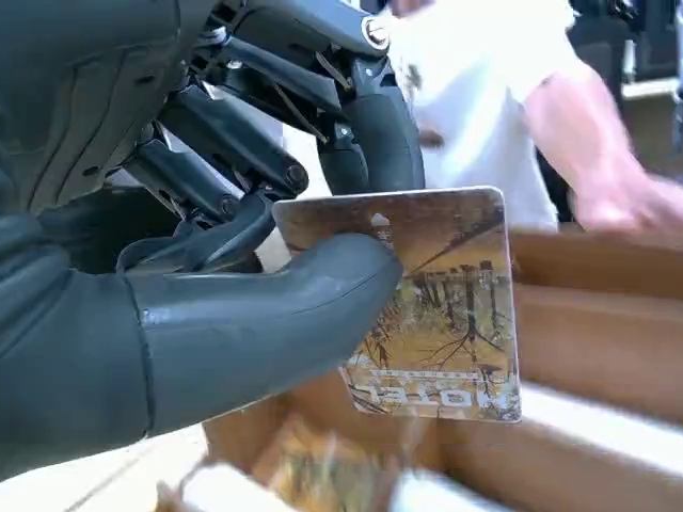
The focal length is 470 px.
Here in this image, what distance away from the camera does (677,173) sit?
220.2cm

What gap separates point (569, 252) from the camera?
20.8cm

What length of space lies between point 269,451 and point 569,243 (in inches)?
7.06

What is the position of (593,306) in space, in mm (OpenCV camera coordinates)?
(105, 21, 187)

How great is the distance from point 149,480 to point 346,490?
0.154 m

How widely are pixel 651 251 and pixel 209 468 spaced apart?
0.217 meters

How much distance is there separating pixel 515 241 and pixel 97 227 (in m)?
0.659

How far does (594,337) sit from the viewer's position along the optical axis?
191 millimetres

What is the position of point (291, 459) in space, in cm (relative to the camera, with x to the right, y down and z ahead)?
(-2.4, 10.1, 23.1)

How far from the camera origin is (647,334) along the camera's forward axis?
18.0 cm

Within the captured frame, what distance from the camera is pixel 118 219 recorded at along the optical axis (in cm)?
72.5

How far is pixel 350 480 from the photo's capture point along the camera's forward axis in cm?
21.2

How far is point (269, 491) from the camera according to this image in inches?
8.58

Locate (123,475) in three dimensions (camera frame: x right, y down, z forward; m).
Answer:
(-0.141, 0.143, 0.303)

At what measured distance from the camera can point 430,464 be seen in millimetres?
171

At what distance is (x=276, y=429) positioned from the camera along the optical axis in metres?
0.247

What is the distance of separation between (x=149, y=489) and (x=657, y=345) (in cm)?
28.9

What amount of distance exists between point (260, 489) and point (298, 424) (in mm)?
43
